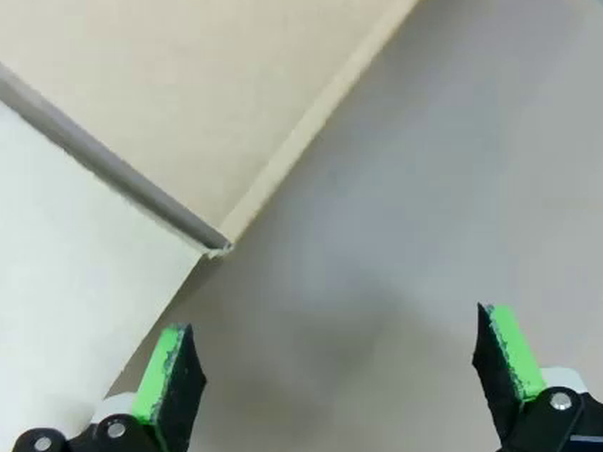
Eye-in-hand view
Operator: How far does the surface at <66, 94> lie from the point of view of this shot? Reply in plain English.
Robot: The surface at <66, 94> has a depth from the camera of 13.7cm.
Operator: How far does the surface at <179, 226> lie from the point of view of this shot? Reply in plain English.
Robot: The surface at <179, 226> has a depth from the camera of 14.9cm.
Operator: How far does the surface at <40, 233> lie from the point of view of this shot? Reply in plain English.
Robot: The surface at <40, 233> has a depth from the camera of 13.9cm.
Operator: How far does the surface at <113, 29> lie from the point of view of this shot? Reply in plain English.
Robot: The surface at <113, 29> has a depth from the camera of 13.9cm.
